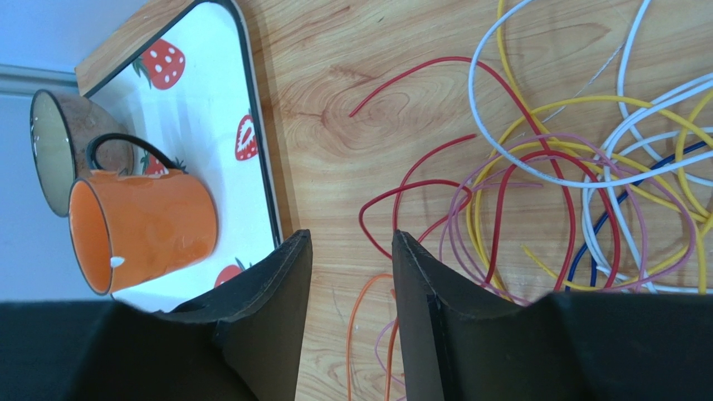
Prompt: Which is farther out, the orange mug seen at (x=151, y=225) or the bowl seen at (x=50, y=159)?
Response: The bowl.

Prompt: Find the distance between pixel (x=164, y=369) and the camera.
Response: About 4.2 cm.

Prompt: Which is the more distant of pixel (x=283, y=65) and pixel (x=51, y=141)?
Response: Pixel (x=51, y=141).

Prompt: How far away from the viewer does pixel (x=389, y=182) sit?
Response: About 20.7 cm.

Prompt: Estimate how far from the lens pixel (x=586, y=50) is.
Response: About 14.3 cm.

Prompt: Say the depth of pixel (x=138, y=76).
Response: About 35.7 cm.

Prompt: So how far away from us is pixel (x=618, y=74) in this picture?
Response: About 13.8 cm.

